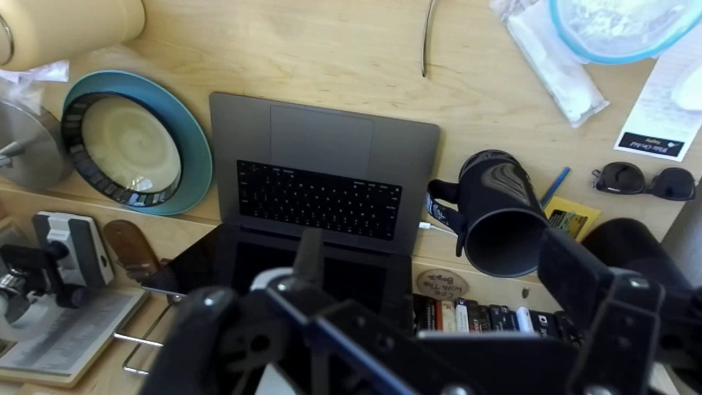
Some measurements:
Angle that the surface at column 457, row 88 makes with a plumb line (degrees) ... 90
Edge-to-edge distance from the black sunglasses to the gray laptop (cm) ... 22.9
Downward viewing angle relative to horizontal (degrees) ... 59
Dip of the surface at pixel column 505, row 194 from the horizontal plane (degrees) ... 90
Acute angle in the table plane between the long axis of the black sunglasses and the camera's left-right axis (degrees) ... 0
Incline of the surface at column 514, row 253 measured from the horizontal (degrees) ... 75
